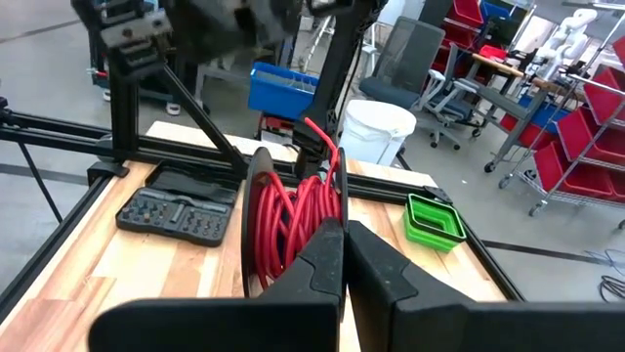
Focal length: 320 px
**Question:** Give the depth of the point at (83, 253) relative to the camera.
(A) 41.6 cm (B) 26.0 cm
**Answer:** (A)

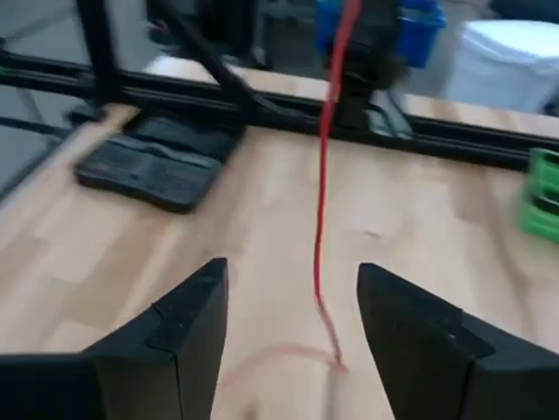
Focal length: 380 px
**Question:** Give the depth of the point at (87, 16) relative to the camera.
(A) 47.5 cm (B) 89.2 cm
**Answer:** (A)

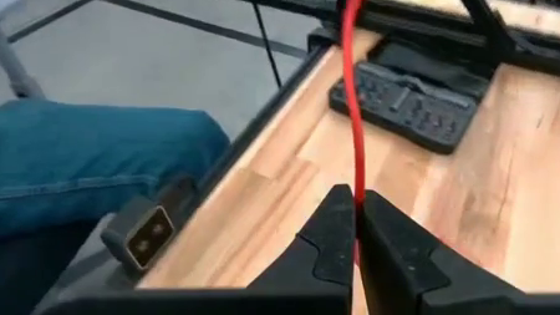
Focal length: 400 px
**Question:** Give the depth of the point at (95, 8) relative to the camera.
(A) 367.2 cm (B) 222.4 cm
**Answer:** (B)

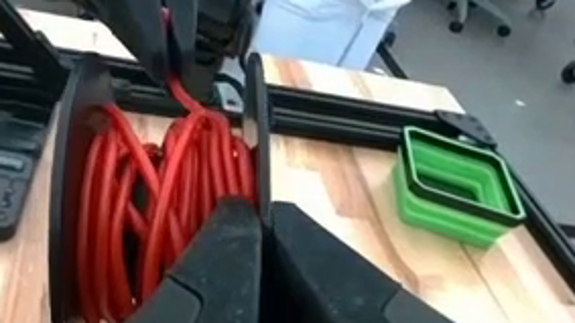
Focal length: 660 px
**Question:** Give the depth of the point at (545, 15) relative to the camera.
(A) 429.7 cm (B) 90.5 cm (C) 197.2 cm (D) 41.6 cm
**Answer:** (A)

